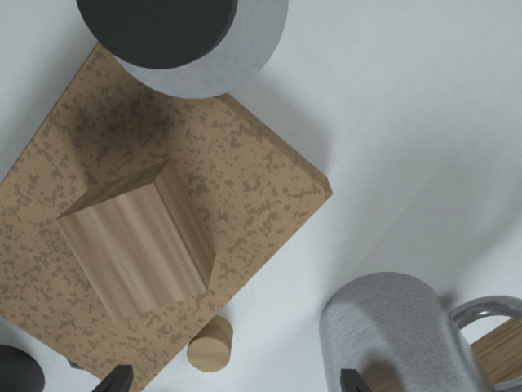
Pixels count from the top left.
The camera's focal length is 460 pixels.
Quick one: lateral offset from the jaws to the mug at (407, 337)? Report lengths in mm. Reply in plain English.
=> Measured left/right from the fingertips, the mug at (407, 337) sits 70 millimetres right.
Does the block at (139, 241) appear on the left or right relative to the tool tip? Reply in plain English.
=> To bring the tool in line with the block at (139, 241), nudge it left.
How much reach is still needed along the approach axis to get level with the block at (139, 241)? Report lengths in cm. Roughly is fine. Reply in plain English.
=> The fingertips would draw level with the block at (139, 241) after a forward move of 5 centimetres.
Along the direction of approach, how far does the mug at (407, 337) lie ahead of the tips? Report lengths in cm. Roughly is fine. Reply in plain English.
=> The approach depth from the fingertips to the mug at (407, 337) is about 6 centimetres.
